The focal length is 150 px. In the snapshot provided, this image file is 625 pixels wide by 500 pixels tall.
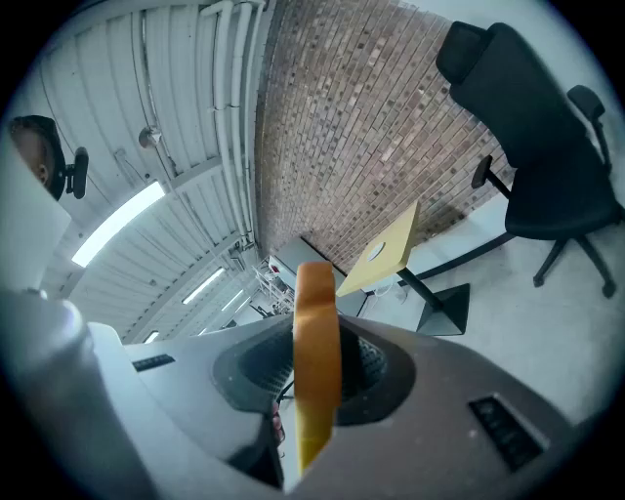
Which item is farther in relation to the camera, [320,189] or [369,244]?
[320,189]

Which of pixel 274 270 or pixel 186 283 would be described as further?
pixel 186 283

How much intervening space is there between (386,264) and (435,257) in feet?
3.34

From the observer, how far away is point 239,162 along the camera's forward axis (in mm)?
1703

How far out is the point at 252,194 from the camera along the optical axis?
8.220 feet

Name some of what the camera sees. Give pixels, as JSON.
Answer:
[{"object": "bread", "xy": [316, 292]}]

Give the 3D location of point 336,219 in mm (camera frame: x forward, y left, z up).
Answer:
(1744, -271, 329)

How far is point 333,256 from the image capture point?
90.91 inches

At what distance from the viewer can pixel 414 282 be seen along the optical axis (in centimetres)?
90.7

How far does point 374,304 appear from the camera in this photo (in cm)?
196.1

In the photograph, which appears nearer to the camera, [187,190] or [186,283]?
[187,190]

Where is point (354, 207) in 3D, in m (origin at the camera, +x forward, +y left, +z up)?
(1.475, -0.416, 0.406)

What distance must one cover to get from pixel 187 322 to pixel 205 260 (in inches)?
128.76

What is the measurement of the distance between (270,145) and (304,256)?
161.8 centimetres

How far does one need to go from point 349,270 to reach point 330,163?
160.7 cm

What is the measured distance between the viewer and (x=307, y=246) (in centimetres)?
241.8

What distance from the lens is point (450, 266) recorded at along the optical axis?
1.11 m

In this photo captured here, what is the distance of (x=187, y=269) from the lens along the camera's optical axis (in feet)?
9.27
